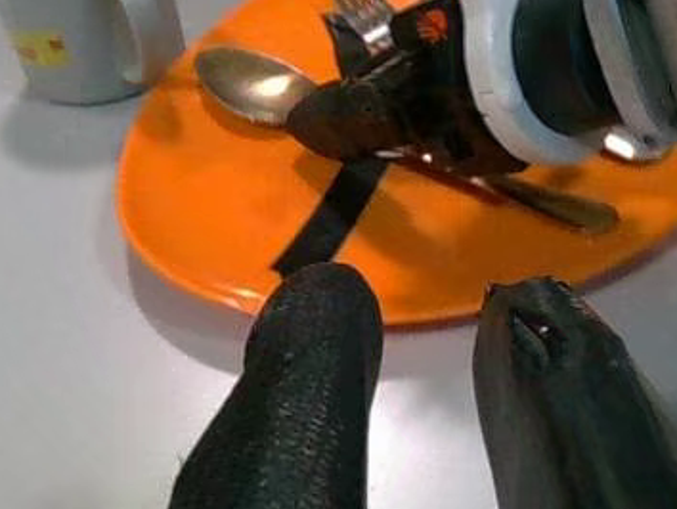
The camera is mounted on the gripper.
Q1. What is the distance between the camera and the point at (561, 341), in centimetres? Round it. Digits only.
A1. 8

Q2. how much further is the point at (23, 374) than the point at (496, 87) from the cam
Give it in centimetres. Round it. Digits only.
A2. 5

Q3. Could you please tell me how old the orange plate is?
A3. I can't tell the plate's age from this photo.

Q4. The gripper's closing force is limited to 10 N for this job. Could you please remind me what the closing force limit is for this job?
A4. The closing force limit is 10 N.

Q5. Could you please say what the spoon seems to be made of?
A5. Shiny metal.

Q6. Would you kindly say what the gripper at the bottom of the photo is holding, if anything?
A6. Nothing, its fingers are empty.

Q7. In this picture, how far from the camera is the spot near (335, 213), in centimetres? Round it. Digits only.
A7. 28

